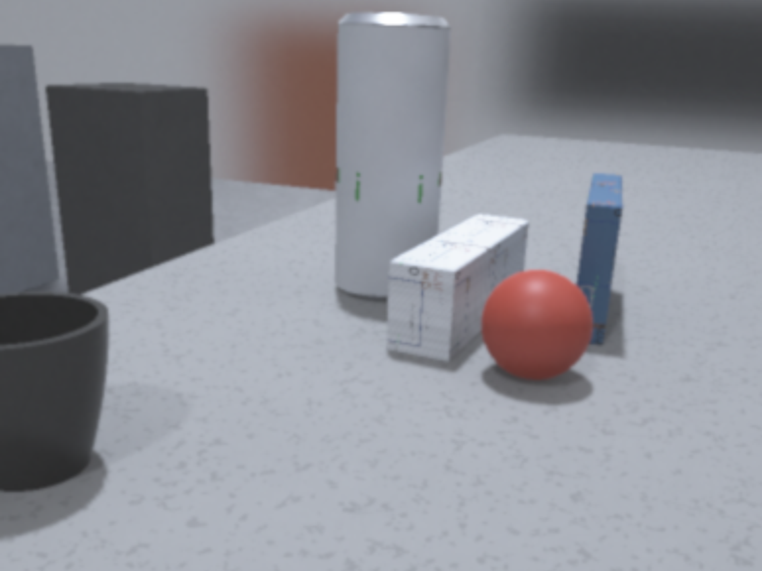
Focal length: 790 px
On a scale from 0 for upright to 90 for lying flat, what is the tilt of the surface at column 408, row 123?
about 0°
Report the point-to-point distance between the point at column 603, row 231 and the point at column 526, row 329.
about 2.9 inches
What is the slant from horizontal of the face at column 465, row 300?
about 90°
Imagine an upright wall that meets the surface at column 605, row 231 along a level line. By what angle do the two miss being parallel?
about 0°
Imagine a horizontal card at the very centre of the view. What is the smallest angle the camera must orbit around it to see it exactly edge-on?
about 16°
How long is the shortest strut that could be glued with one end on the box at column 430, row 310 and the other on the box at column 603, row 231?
about 1.1 inches
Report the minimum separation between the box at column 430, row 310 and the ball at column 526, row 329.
about 0.5 inches
